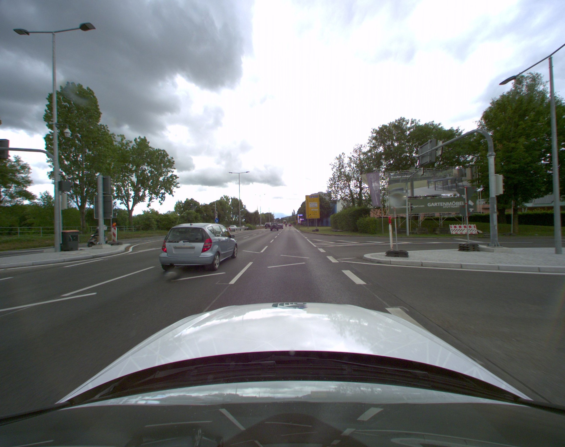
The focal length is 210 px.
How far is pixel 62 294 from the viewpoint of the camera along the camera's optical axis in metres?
4.81

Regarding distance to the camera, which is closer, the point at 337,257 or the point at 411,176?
the point at 337,257

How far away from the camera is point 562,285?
5146 millimetres

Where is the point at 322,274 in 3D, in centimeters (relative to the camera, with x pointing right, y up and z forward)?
(110, -158, 641)

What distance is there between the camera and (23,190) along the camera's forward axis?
25.0 meters

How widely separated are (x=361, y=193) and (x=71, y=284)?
36873mm

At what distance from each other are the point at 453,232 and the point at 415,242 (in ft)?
28.1

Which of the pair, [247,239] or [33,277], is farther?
[247,239]

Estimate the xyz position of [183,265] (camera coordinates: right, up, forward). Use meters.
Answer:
(-2.79, -1.15, 5.71)

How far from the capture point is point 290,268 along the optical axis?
290 inches

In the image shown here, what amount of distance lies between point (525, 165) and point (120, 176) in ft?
187

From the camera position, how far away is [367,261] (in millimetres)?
8577

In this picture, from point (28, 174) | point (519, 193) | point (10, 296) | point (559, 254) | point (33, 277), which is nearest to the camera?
point (10, 296)

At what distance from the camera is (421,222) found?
73.1ft

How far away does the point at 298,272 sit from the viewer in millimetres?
6798

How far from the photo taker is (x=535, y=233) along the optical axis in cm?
1928

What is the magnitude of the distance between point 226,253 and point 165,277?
7.21 feet

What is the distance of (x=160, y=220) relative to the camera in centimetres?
4664

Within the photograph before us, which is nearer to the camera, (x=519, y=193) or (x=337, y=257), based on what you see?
(x=337, y=257)

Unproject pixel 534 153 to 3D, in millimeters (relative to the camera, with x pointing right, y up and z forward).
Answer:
(19448, 5282, 16600)

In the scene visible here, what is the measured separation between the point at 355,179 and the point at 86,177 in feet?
133

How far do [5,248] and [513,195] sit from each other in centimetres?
4659

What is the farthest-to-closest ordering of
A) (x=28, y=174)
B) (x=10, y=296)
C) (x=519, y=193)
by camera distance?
(x=28, y=174), (x=519, y=193), (x=10, y=296)
